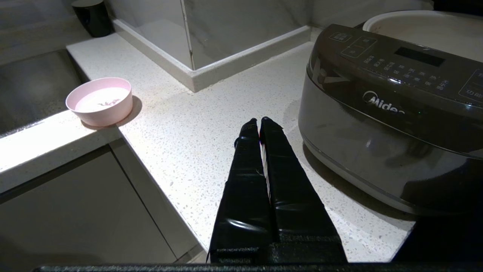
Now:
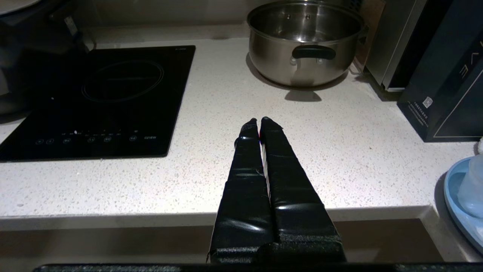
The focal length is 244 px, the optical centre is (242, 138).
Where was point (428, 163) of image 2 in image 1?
out of view
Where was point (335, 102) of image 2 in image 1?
out of view
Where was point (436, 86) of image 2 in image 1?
out of view
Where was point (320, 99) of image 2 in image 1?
out of view
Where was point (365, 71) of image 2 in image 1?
out of view
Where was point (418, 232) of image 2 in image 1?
out of view
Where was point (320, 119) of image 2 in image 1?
out of view
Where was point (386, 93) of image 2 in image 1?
out of view
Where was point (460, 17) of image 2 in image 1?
out of view
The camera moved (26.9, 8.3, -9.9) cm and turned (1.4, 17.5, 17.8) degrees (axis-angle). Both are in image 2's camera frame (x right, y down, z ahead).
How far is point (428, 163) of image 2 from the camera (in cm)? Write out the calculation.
Match in image 1: out of view, so can't triangulate
Depth ≈ 38.7 cm
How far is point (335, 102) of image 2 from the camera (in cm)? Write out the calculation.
Match in image 1: out of view, so can't triangulate
Depth ≈ 50.1 cm
